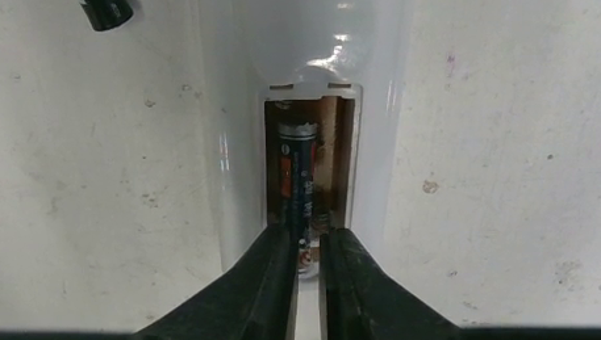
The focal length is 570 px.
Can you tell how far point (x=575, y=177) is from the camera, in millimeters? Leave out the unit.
185
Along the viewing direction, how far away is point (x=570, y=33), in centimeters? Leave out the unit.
15.3
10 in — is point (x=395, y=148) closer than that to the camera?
yes
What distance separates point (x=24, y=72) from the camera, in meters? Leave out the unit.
0.146
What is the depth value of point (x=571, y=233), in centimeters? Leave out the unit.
20.0
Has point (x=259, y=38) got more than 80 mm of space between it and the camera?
yes
